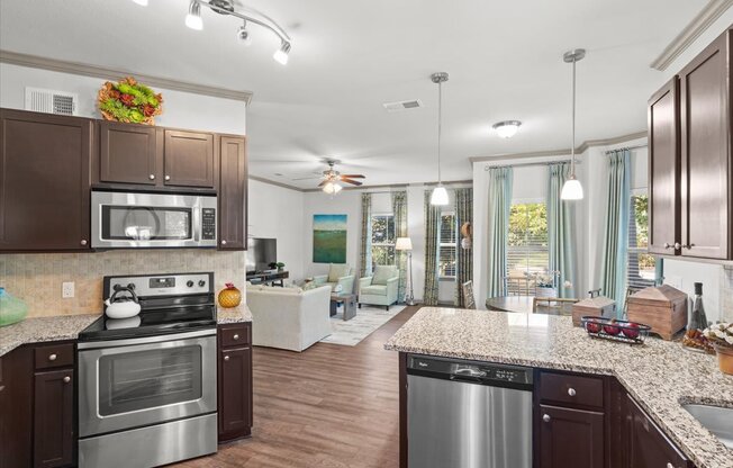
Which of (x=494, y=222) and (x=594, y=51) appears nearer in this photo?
(x=594, y=51)

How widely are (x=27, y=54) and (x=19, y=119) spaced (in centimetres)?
56

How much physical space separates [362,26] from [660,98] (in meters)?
1.71

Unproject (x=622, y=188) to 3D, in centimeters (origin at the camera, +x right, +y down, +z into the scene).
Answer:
(315, -56, 437)

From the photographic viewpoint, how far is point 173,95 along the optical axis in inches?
116

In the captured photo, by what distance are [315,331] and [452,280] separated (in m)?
4.02

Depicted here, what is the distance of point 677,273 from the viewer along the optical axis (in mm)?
2656

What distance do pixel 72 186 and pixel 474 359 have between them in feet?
9.12

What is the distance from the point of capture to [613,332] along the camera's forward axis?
2.02 meters

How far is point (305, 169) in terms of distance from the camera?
663 cm

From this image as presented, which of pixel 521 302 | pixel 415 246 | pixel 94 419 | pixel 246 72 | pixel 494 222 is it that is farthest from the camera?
pixel 415 246

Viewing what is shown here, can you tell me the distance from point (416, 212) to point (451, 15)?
6350mm

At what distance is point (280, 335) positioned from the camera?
467cm

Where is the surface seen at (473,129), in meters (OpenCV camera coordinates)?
(1.27, -1.23, 4.21)

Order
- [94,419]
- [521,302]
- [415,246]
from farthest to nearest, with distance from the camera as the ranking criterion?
[415,246], [521,302], [94,419]

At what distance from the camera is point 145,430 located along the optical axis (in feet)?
7.48

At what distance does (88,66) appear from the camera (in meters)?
2.64

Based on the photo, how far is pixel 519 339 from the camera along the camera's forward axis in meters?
2.03

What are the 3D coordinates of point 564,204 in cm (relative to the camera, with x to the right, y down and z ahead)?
(282, -42, 504)

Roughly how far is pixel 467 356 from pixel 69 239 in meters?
2.65

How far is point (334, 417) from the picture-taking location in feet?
9.73

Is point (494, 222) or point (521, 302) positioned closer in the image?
point (521, 302)

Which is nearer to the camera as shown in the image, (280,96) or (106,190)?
(106,190)
